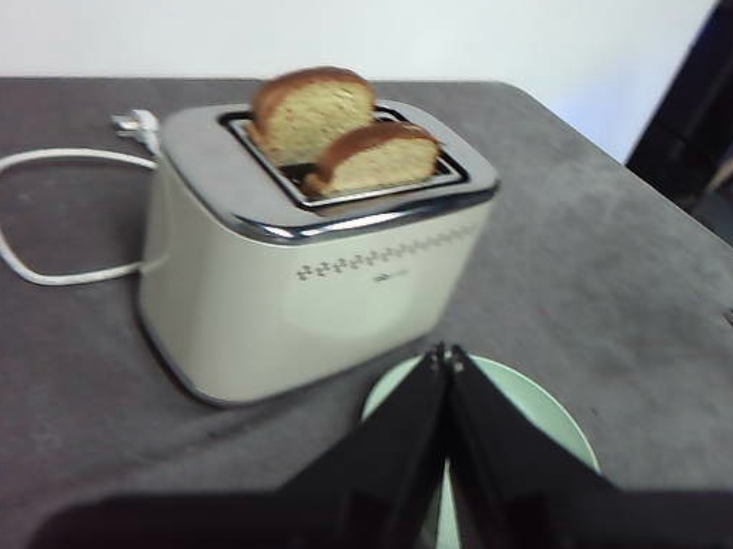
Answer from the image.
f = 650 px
Input: what's the side-to-side gap from the fingers to the toaster at pixel x=274, y=285
Answer in cm.
Output: left 10.8cm
Input: Quick one: lateral offset from the jaws to the bread at pixel x=307, y=107 (cm)?
Output: left 9.9cm
Input: Report the distance the toaster at pixel x=274, y=285 lies ahead of the fingertips along the gripper's heading. Answer in cm.
Output: approximately 25.6cm
Input: Need depth of the bread at pixel x=307, y=107 from the camera. Answer in cm.
Output: approximately 46.5cm
